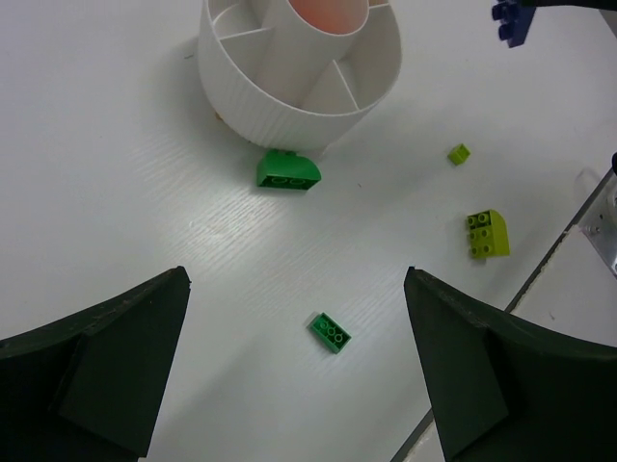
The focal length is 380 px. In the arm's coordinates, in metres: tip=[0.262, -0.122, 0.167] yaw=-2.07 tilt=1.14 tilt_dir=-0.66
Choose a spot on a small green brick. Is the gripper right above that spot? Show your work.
Small green brick: pixel (324, 327)
Spot straight below the gripper: (235, 302)
Offset right in the picture ≈ 0.074 m
Offset up in the picture ≈ -0.020 m
Picture right, in the arm's axes = (cos(yaw), sin(yaw)) = (cos(-2.07), sin(-2.07)) = (-0.479, -0.878)
Picture up, in the arm's axes = (-sin(yaw), cos(yaw)) = (0.878, -0.479)
Move = offset right · picture right + offset up · picture up = 0.074 · (-0.479, -0.878) + (-0.020) · (0.878, -0.479) = (-0.053, -0.055) m
Goal = tip + move = (0.262, -0.122) + (-0.053, -0.055) = (0.209, -0.177) m
Length of the move = √((-0.053)² + (-0.055)²) = 0.076 m
Lined up (within 0.02 m)? 0.076 ≥ 0.02, so no
